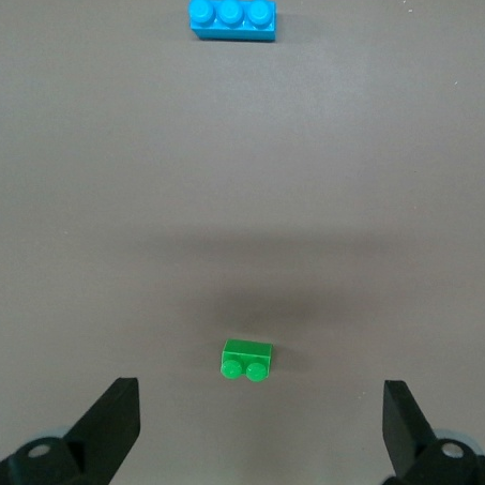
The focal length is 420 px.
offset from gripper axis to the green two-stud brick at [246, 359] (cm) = left: 4, then down: 13
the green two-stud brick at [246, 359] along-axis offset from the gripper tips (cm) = 36
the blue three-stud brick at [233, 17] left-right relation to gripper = left
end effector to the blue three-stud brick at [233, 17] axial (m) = 0.30
